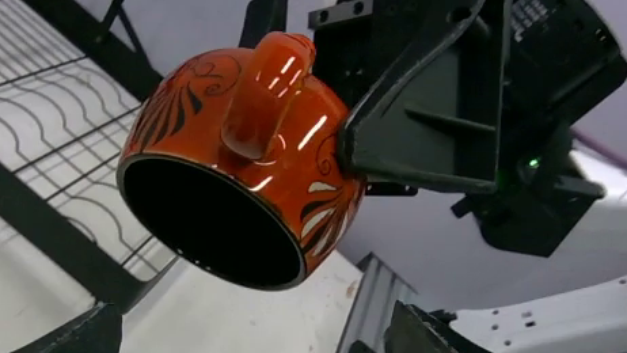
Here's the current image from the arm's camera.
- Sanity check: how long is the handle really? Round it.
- 3 centimeters.
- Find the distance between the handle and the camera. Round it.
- 13 centimeters.
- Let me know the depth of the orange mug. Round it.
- 14 centimeters.
